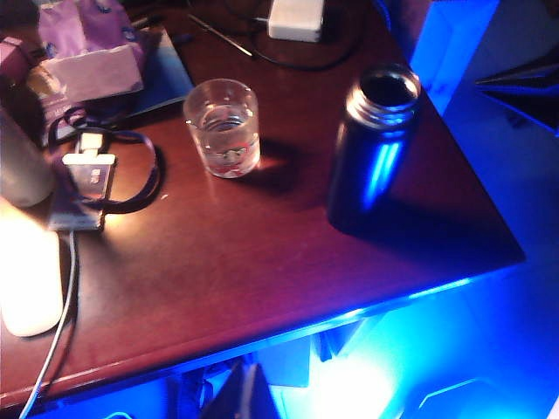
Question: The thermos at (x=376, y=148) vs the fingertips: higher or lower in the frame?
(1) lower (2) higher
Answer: 2

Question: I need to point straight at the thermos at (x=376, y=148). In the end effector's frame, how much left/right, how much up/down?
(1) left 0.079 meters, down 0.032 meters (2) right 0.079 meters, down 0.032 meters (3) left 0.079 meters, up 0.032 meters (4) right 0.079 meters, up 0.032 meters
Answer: 2

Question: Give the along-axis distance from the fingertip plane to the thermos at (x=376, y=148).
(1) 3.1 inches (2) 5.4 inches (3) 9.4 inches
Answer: 3

